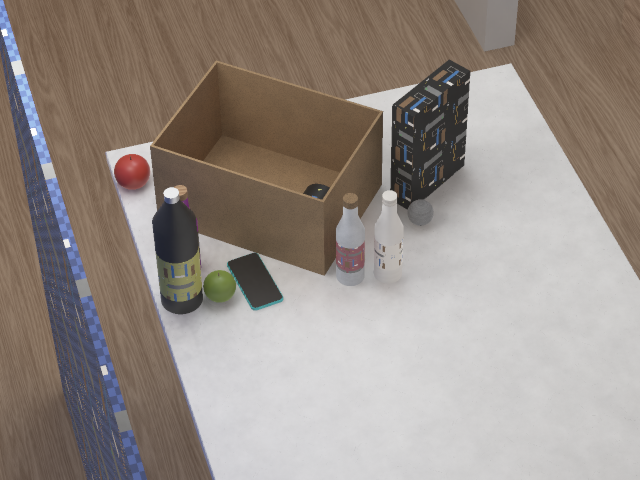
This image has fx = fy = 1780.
Q1. Please tell me the depth of the box seen at <429, 133> as seen from the camera.
Options: 0.62 m | 2.06 m | 1.13 m | 3.77 m
A1. 3.77 m

Q2. How long would a straight line from the box seen at <429, 133> to the phone seen at <255, 281> be?
Options: 0.79 m | 0.48 m
A2. 0.48 m

Q3. Give the depth of the spot at pixel <283, 227> relative to the camera.
Options: 5.90 m | 9.41 m | 3.70 m
A3. 3.70 m

Q4. From where this photo was taken, how far away is the bottle seen at <350, 244>?
Options: 6.47 m | 3.64 m
A4. 3.64 m

Q5. In three-dimensional space, how far apart are the bottle seen at <350, 244> and the spot at pixel <374, 372>?
Options: 0.14 m | 0.07 m | 0.53 m | 0.27 m
A5. 0.27 m

Q6. Work out how far the spot at pixel <216, 191> is from the camera's viewpoint.
Options: 2.19 m | 3.72 m
A6. 3.72 m

Q7. When you look at this photo, can you tell me which of the two, the phone seen at <255, 281> or the spot at pixel <419, 70>, is positioned farther away from the camera that took it?
Options: the phone seen at <255, 281> | the spot at pixel <419, 70>
A7. the spot at pixel <419, 70>

Q8. Now determine: the spot at pixel <154, 7> or the spot at pixel <143, 251>, which is farther from the camera?
Options: the spot at pixel <143, 251> | the spot at pixel <154, 7>
A8. the spot at pixel <154, 7>

